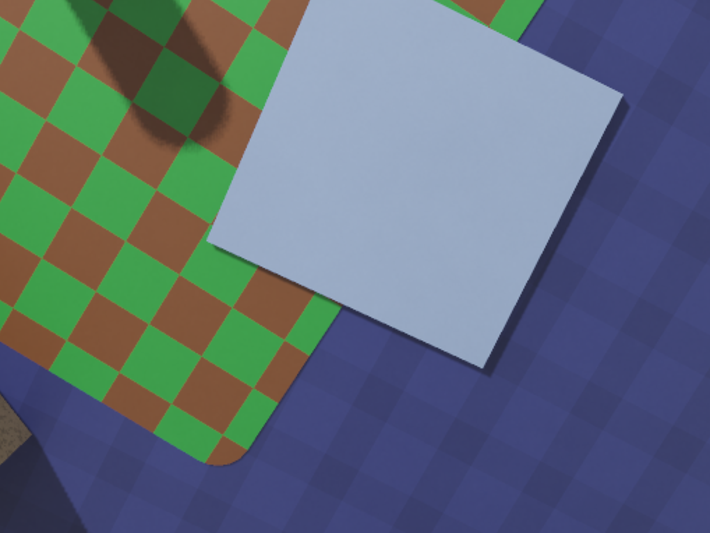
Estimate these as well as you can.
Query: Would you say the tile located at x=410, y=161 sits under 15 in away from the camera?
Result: Yes
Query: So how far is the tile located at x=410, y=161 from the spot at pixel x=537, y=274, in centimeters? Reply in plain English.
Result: The 3D distance between the tile located at x=410, y=161 and the spot at pixel x=537, y=274 comes to 5.0 cm.
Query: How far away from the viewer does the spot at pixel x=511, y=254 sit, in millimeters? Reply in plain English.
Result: Measured from the camera, the spot at pixel x=511, y=254 is 302 mm away.
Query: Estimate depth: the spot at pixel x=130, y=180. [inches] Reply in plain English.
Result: Along the camera's viewing axis, the spot at pixel x=130, y=180 is 12.2 in out.
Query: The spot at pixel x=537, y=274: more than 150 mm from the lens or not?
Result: Yes
